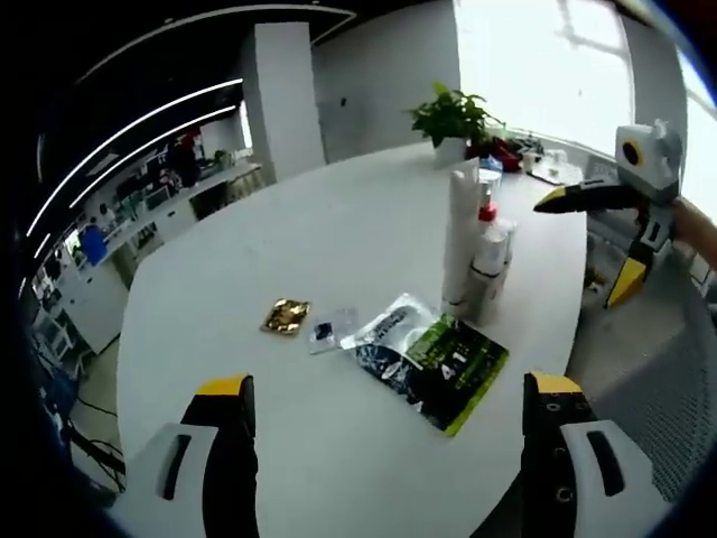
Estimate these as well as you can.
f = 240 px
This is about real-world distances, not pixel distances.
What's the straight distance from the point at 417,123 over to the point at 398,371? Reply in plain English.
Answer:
Straight-line distance, the point at 417,123 to the point at 398,371: 1011 mm.
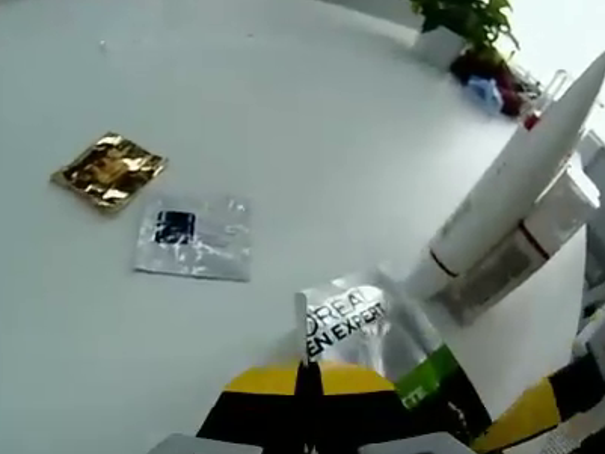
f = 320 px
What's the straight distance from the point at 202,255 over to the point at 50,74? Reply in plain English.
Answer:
Straight-line distance, the point at 202,255 to the point at 50,74: 288 mm.
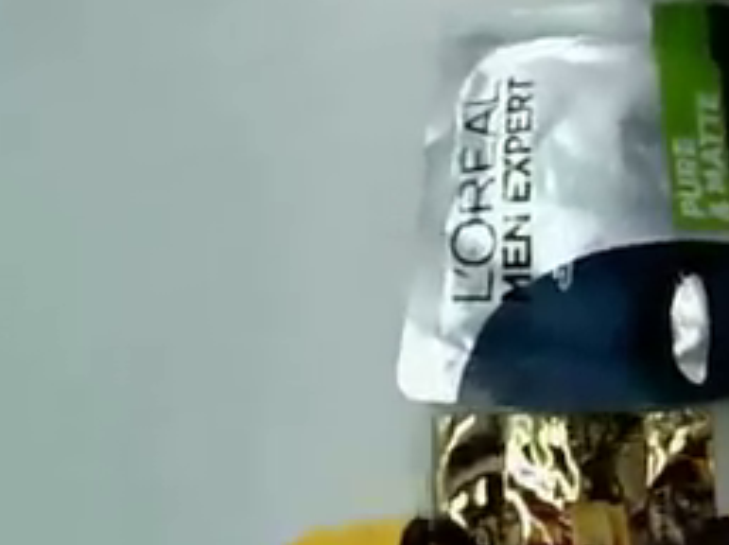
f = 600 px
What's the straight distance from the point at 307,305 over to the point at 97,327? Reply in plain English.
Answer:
Straight-line distance, the point at 307,305 to the point at 97,327: 75 mm.
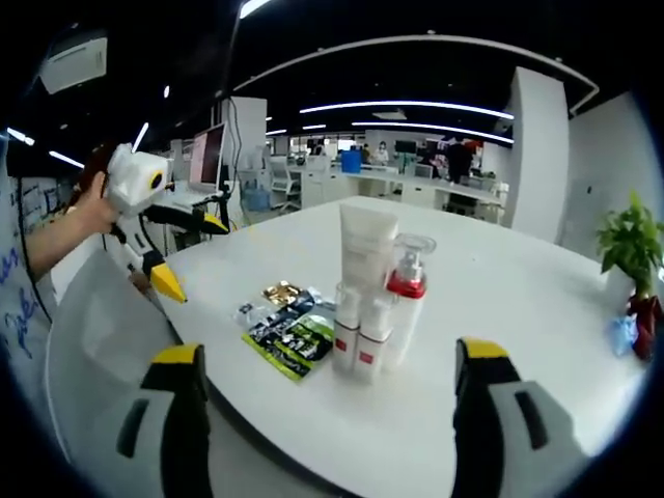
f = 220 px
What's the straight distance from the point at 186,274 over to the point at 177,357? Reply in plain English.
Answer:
Straight-line distance, the point at 186,274 to the point at 177,357: 435 mm.
